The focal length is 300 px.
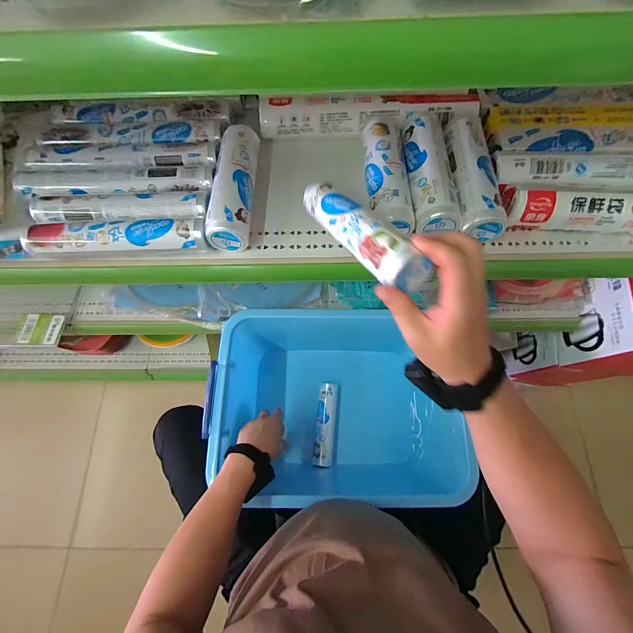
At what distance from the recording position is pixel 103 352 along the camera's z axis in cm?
102.0

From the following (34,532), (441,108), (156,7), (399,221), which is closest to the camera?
(156,7)

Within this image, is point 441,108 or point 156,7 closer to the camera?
point 156,7

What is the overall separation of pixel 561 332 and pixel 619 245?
1.158ft

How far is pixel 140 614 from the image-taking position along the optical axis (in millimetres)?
326

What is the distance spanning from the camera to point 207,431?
0.564m

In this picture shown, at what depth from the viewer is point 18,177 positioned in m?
0.435

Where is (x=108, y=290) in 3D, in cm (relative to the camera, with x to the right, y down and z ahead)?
(-50.5, -6.3, 72.1)

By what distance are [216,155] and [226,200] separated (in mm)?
109

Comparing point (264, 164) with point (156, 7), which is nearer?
point (156, 7)

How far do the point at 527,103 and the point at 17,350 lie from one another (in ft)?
5.184

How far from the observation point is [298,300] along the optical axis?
721 mm

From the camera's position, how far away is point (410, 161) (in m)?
0.443

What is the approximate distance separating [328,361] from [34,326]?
729 mm

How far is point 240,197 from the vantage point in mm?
419

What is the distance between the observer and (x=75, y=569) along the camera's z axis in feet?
3.397

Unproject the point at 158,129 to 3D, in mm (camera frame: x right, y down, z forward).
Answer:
(-254, -301, 478)

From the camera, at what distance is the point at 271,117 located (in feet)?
1.585

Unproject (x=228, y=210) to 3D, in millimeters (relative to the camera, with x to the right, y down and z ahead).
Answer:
(-119, -143, 402)

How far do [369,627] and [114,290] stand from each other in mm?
763

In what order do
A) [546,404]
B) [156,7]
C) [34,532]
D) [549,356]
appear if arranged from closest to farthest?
[156,7] < [549,356] < [546,404] < [34,532]

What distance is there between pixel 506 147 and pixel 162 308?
73.1 centimetres

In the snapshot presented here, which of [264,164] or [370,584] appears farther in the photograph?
[264,164]
